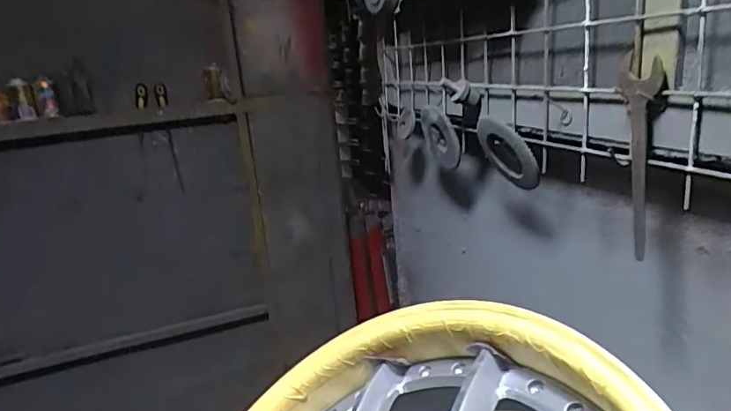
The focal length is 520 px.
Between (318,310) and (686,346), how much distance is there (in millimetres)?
1164

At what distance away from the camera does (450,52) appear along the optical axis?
0.739 m

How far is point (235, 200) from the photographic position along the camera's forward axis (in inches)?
55.93

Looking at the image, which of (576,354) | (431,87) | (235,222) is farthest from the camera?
(235,222)

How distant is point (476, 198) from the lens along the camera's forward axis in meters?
0.793

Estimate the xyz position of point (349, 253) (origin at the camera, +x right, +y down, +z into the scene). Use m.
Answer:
(-0.050, 0.148, 1.614)

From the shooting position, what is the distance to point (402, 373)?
20.13 inches

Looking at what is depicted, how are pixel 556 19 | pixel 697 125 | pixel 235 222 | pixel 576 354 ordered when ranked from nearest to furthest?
pixel 576 354, pixel 697 125, pixel 556 19, pixel 235 222

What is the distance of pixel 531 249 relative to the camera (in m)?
0.696

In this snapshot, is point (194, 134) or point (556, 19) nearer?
point (556, 19)

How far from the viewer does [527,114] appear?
0.580 meters

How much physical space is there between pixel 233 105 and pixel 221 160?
151 millimetres

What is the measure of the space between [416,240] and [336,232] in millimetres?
616

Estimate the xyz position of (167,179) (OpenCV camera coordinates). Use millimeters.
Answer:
(-513, -67, 1365)

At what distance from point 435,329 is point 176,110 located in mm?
1058

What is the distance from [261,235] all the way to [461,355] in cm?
107.2

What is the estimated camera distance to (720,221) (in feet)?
1.396

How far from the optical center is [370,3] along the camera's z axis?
86.8 cm

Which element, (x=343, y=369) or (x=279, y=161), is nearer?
(x=343, y=369)

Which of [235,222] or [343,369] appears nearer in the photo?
[343,369]

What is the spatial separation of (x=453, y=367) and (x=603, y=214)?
8.84 inches

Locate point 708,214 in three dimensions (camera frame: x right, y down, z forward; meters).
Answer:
(0.288, 0.008, 0.435)

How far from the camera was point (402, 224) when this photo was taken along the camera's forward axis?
1020mm
